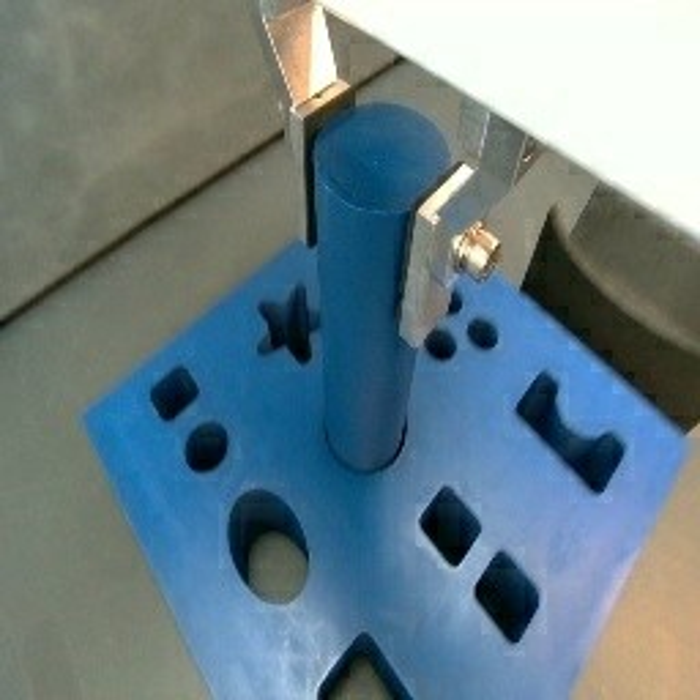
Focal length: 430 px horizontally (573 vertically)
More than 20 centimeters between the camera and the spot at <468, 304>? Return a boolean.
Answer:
True
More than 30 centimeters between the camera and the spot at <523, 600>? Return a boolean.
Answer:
False
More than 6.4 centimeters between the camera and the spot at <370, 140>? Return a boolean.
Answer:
True
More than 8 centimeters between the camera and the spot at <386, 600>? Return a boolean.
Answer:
True
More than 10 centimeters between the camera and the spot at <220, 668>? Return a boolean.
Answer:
True
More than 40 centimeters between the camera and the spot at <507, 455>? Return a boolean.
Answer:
False
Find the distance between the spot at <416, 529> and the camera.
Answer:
20.1 centimeters.
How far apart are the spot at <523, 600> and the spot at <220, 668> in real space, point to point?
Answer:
13.8 centimeters.
